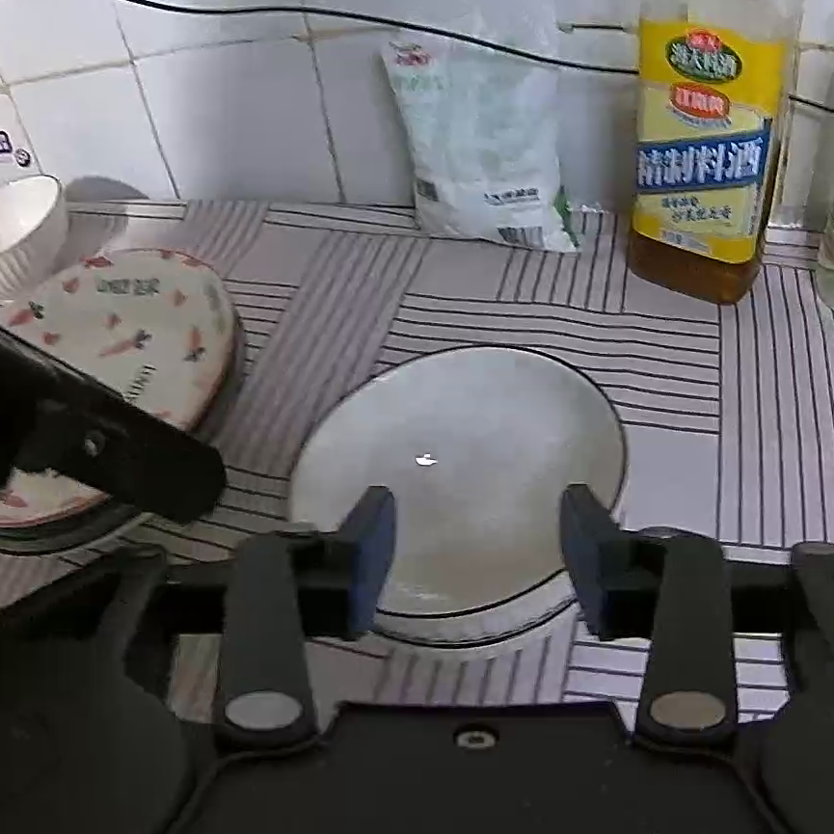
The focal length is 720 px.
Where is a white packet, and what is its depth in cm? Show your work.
Location: (481, 124)
Edge pixels: (411, 154), (555, 136)
Size in the image = sqrt((555 - 411)^2 + (154 - 136)^2) = 145 px
True size: about 8.7 cm
Depth = focal length * true size / size in the image = 720 * 8.7 / 145 = 43.2 cm
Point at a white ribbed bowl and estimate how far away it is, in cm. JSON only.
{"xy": [4, 268], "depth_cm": 43.9}
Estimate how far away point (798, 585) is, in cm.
8.0
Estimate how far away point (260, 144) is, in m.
0.512
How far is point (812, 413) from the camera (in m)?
0.348
